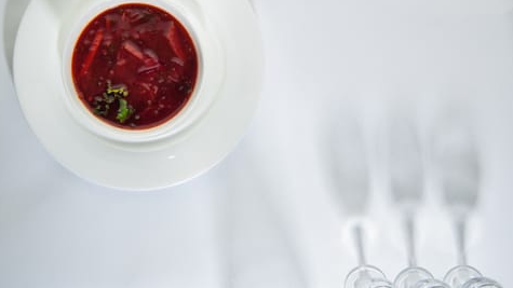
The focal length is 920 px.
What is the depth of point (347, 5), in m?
0.94
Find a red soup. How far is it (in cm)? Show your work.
Pixel: (134, 66)
Edges: (88, 24), (181, 108)
Apparent size = sqrt((181 - 88)^2 + (108 - 24)^2) = 125 px
Actual size: about 12.1 cm
Depth = focal length * actual size / apparent size = 920 * 12.1 / 125 = 89.1 cm
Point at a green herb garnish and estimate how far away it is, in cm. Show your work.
Pixel: (110, 98)
Edges: (96, 96), (134, 111)
Apparent size = sqrt((134 - 96)^2 + (111 - 96)^2) = 41 px
Actual size: about 3.9 cm
Depth = focal length * actual size / apparent size = 920 * 3.9 / 41 = 87.5 cm
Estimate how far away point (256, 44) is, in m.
0.89
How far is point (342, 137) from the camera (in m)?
0.93
